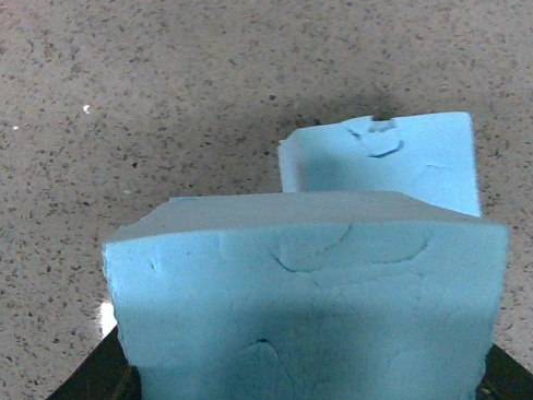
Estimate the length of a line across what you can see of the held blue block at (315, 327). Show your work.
Physical span ≈ 5.9 cm
Edges: (119, 327), (492, 327)
Span in pixels = 492 − 119 = 373 px
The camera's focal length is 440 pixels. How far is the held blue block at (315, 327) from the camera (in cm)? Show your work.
Depth = focal length × physical span / span in pixels = 440 × 5.9 / 373 = 7.0 cm
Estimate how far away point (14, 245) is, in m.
0.200
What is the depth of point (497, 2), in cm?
21.4
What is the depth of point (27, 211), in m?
0.201
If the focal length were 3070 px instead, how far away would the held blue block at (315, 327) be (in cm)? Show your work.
Depth = focal length × physical span / span in pixels = 3070 × 5.9 / 373 = 48.6 cm
